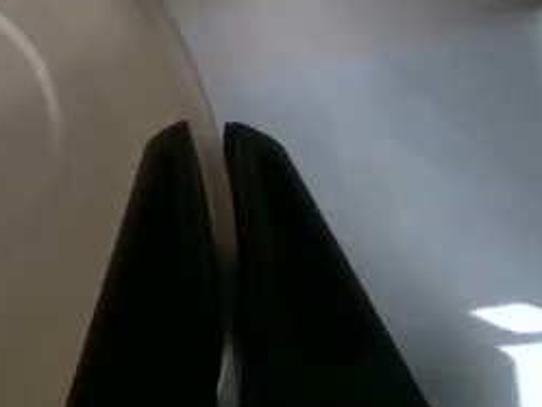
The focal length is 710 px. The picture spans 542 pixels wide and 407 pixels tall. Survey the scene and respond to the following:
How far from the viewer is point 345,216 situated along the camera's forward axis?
63.0 centimetres

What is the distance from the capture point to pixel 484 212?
623 millimetres

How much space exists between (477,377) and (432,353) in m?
0.041

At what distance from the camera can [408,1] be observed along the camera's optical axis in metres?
0.485

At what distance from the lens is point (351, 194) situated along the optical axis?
62.8 cm

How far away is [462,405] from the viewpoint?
0.649 meters

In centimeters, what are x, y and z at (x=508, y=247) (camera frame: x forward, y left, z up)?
(62.6, -19.0, -3.4)

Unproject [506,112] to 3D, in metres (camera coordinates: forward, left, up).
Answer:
(0.611, -0.186, 0.075)

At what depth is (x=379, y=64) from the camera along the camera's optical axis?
2.005 ft

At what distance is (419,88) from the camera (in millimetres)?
612

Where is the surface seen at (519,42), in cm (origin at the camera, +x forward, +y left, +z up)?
(60.3, -19.5, 13.1)

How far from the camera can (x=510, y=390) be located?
64.3cm

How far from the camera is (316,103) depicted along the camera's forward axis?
618 mm
